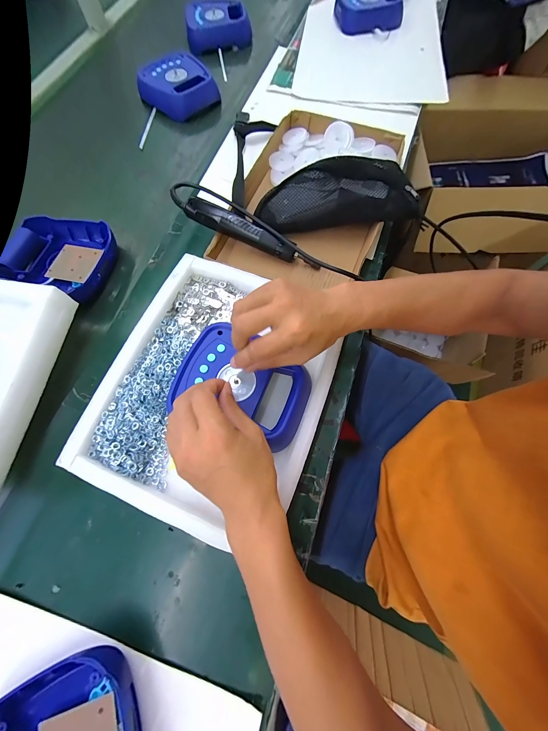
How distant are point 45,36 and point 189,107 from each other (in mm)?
860

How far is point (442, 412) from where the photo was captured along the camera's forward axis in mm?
473

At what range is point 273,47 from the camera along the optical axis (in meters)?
0.700

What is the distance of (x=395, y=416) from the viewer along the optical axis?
0.543 m

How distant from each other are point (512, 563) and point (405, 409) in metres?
0.319

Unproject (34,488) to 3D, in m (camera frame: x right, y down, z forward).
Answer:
(-0.339, 0.174, 0.369)

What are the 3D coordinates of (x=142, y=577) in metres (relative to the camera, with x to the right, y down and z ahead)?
(-0.164, 0.263, 0.324)

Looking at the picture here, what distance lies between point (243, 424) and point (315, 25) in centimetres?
112.5

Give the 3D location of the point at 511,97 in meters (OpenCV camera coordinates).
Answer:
(0.843, -0.949, 0.926)

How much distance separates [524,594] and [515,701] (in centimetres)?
7.0

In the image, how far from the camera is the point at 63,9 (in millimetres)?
885

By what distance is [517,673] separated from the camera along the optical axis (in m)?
0.192

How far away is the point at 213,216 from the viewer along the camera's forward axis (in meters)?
0.444

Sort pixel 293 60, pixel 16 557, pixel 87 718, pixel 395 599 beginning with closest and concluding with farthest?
pixel 87 718
pixel 16 557
pixel 395 599
pixel 293 60

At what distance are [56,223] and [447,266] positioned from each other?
119.4 cm

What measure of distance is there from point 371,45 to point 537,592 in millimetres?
1158

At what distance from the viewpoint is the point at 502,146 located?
1.047 m

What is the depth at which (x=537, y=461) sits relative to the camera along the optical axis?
10.27 inches

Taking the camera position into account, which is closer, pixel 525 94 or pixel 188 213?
pixel 188 213

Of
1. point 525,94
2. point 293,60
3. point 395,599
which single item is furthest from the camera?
point 525,94

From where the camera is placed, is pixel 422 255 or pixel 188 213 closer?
pixel 188 213

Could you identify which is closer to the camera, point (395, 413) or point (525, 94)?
point (395, 413)

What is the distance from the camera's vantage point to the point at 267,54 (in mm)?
709
